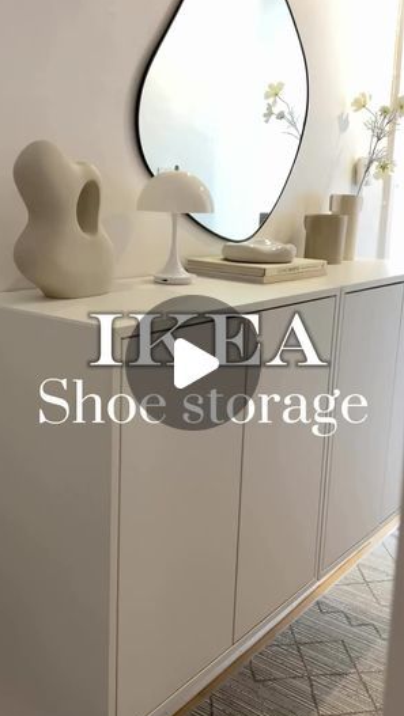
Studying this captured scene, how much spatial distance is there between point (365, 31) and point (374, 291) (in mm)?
1111

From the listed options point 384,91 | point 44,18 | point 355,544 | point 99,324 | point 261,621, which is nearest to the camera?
point 99,324

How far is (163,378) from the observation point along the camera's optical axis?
1.33 meters

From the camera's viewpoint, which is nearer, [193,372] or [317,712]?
[193,372]

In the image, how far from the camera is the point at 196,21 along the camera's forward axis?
1.81 m

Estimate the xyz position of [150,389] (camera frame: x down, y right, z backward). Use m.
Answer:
(0.05, -0.09, -1.30)

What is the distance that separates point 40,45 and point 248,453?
2.97ft

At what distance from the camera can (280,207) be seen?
7.49 ft

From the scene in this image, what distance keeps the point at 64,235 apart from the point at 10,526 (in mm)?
550

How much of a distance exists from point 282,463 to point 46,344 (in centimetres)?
67

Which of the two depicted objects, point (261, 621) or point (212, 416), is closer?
point (212, 416)

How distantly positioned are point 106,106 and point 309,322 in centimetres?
64

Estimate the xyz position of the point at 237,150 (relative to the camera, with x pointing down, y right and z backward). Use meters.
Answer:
(-0.56, 0.09, -2.04)

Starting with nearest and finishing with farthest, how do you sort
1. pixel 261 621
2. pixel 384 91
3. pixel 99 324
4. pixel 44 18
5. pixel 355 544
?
pixel 99 324
pixel 44 18
pixel 261 621
pixel 355 544
pixel 384 91

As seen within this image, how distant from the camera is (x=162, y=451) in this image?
1.34 m

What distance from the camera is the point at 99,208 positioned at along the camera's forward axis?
1.49 meters

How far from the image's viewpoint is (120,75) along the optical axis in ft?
5.37

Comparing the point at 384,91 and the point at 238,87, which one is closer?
the point at 238,87

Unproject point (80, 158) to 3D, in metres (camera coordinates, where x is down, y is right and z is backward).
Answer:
(-0.42, -0.25, -1.58)

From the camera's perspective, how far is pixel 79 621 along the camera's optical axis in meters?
1.33

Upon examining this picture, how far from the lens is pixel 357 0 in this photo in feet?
8.16

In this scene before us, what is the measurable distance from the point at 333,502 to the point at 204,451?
25.3 inches

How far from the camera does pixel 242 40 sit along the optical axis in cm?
200
